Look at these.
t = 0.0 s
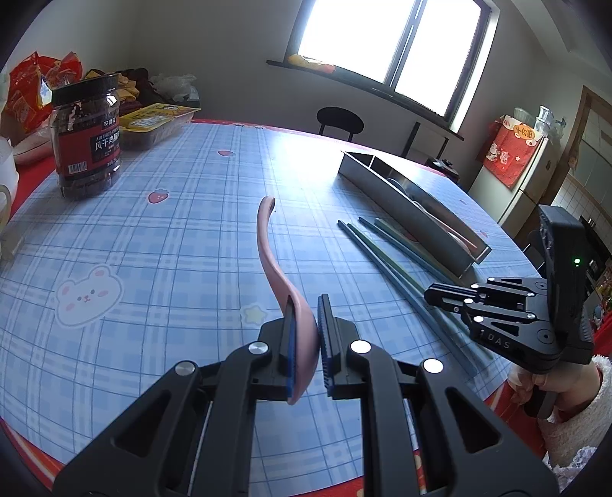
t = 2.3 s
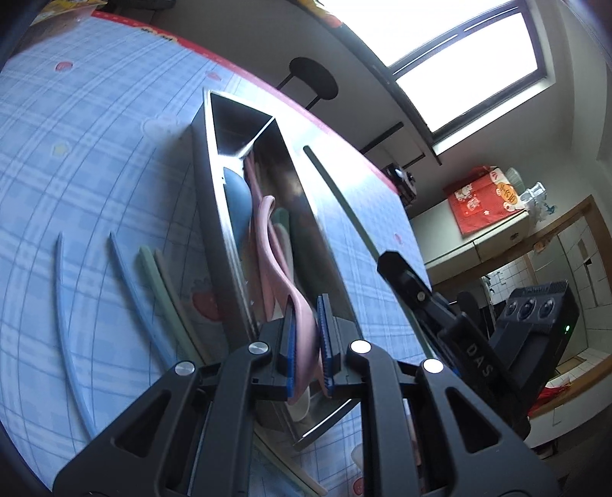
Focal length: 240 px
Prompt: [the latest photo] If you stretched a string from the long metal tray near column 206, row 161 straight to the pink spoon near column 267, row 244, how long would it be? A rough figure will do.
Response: about 77 millimetres

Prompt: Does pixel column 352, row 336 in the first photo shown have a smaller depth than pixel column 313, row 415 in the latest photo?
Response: yes

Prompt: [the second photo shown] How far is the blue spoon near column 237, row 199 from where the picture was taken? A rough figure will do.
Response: about 161 millimetres

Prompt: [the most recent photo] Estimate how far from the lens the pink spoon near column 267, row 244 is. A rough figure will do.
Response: about 143 millimetres

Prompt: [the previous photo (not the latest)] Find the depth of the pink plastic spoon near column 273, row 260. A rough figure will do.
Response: about 135 millimetres

